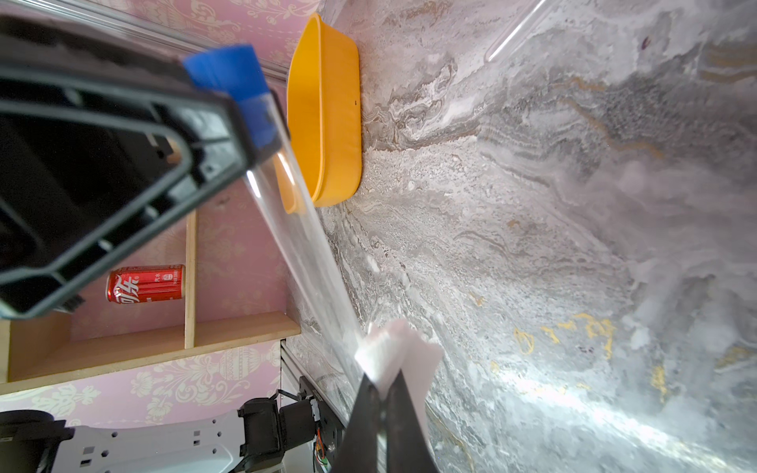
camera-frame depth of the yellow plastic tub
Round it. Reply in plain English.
The depth is 13 in.
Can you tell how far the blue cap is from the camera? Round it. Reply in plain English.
I'd estimate 2 in.
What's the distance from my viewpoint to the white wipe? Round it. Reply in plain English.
It's 3 in away.
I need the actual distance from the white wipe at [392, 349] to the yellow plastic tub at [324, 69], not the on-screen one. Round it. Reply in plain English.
roughly 14 in
